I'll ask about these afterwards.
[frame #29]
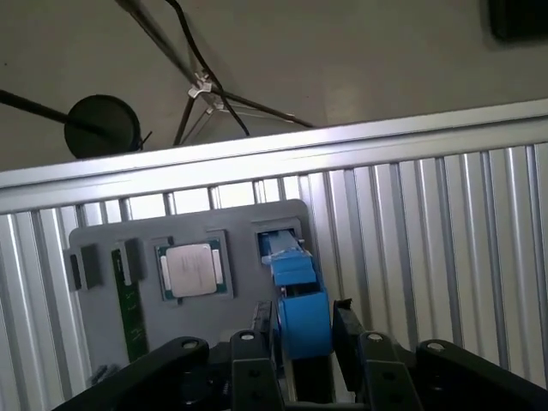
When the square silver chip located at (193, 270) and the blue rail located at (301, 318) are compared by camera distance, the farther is the square silver chip.
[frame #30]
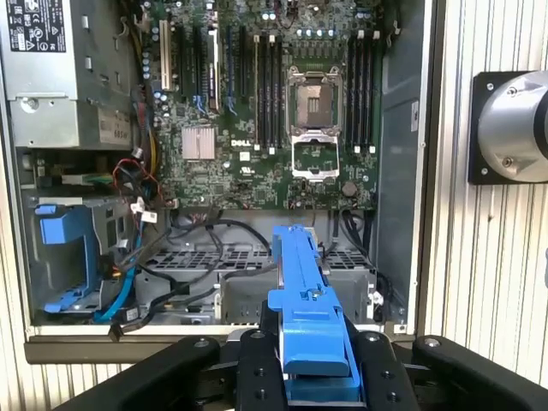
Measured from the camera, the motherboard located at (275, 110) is 18.4in away.
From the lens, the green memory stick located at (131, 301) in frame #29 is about 11.1in away.
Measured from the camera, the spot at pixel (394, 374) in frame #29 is 3.5in away.
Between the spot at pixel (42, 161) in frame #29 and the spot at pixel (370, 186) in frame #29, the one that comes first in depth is the spot at pixel (370, 186) in frame #29.
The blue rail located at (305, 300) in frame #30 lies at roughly 5.1in from the camera.
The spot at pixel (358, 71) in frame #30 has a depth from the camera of 18.2in.
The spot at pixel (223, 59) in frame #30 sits 16.1in from the camera.
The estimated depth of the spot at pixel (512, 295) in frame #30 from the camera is 21.2in.
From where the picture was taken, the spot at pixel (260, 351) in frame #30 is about 4.1in away.
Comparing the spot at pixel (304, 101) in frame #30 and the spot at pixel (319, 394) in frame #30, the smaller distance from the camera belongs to the spot at pixel (319, 394) in frame #30.
